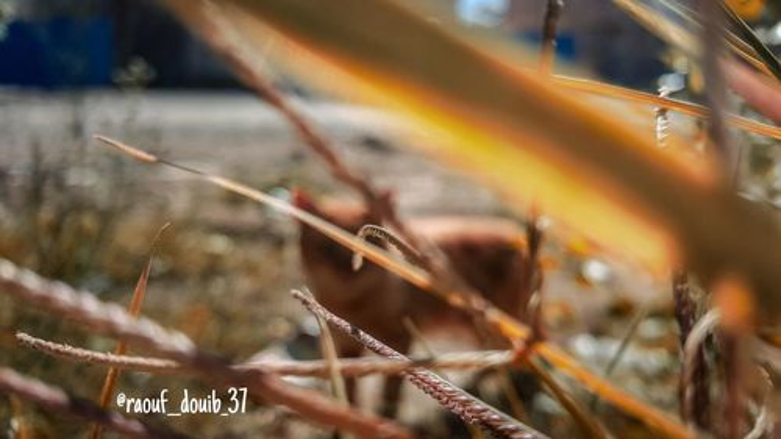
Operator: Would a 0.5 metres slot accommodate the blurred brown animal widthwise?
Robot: yep
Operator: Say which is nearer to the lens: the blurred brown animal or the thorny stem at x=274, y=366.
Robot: thorny stem
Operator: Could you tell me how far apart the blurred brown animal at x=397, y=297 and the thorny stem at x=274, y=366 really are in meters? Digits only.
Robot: 1.59
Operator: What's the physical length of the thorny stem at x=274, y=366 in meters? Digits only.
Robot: 0.13
